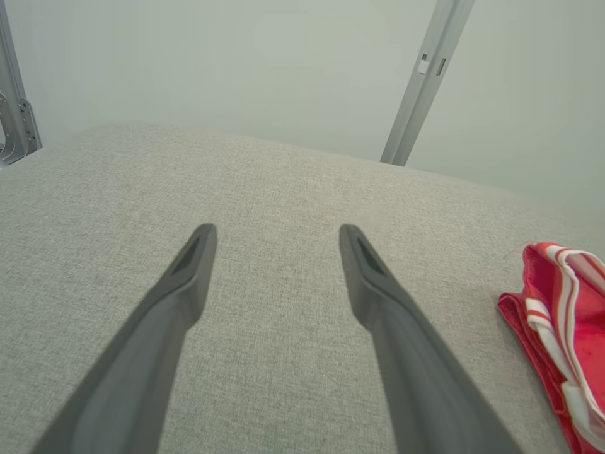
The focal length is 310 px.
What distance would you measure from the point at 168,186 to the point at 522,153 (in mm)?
826

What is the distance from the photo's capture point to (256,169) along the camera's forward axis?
365mm

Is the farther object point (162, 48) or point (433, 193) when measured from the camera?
point (162, 48)

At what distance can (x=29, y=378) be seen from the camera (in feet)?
0.497

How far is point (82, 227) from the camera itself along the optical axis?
236mm

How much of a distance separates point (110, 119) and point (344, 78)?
617mm

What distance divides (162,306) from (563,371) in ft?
0.793

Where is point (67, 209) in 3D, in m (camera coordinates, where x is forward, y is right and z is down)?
(0.252, -0.211, -0.016)

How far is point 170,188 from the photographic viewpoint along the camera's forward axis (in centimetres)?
30.0

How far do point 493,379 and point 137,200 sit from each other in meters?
0.315

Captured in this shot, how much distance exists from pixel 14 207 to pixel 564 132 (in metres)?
1.012

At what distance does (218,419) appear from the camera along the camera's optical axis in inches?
6.41

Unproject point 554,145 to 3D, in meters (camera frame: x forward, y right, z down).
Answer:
(0.758, 0.591, -0.191)

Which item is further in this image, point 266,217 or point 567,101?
point 567,101

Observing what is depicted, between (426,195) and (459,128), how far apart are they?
1.510 ft

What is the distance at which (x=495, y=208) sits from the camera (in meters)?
0.405

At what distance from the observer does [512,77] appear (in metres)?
0.681

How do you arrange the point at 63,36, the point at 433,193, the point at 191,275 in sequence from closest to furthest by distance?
1. the point at 191,275
2. the point at 433,193
3. the point at 63,36

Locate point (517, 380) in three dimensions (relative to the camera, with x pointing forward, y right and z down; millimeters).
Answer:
(215, 141, 101)

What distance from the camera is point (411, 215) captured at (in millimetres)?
345

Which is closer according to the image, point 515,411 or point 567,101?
point 515,411

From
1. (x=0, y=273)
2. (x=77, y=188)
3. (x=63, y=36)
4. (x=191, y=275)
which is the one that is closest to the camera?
(x=191, y=275)

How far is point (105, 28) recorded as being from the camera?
635 mm
